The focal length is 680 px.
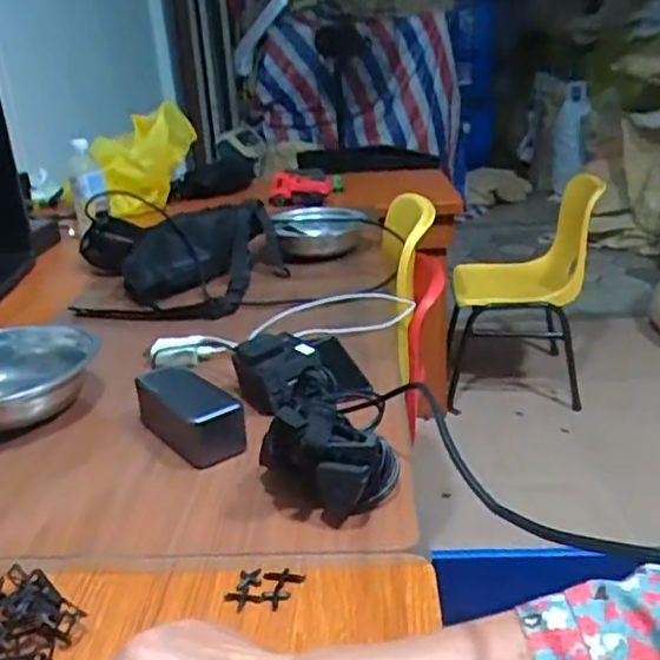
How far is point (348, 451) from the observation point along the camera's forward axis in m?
0.525

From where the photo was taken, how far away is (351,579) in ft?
1.544

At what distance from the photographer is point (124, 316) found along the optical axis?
1015 millimetres

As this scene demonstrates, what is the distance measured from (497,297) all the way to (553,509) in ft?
1.833

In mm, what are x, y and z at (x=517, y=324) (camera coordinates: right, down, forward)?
(684, -19, 2475)

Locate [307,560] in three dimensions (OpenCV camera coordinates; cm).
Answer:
(-1.7, 16.6, 49.1)

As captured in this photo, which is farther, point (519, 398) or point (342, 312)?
point (519, 398)

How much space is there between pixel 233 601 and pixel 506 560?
585mm

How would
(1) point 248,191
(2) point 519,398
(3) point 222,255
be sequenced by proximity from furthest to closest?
1. (1) point 248,191
2. (2) point 519,398
3. (3) point 222,255

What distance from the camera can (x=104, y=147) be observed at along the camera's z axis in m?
1.733

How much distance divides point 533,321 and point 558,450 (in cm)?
83.6

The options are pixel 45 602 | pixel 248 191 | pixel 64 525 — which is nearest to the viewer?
pixel 45 602

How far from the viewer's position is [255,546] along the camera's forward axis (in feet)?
1.674

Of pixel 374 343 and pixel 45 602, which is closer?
pixel 45 602

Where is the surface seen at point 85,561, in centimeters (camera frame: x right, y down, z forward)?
(-18.1, 17.2, 50.4)

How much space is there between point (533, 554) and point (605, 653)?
667 millimetres

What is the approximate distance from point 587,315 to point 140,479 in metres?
2.420

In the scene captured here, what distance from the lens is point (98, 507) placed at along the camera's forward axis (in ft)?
1.820

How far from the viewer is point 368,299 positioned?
40.24 inches

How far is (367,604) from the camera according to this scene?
45.2cm

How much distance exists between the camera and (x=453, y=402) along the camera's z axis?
2001 millimetres

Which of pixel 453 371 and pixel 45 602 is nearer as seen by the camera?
pixel 45 602

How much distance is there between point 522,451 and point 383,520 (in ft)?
4.406
